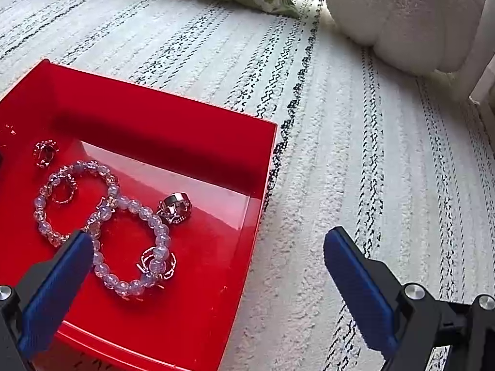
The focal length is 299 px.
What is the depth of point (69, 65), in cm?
31.7
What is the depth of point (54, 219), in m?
0.198
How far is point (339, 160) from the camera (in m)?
0.267
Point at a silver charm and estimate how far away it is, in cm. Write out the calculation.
Position in the image: (177, 207)
Edge pixels: (161, 219), (189, 198)
Span in the image = √((189 - 161)² + (219 - 198)²) = 35 px
Actual span ≈ 2.5 cm
Distance = focal length × actual span / span in the image = 299 × 2.5 / 35 = 21.4 cm
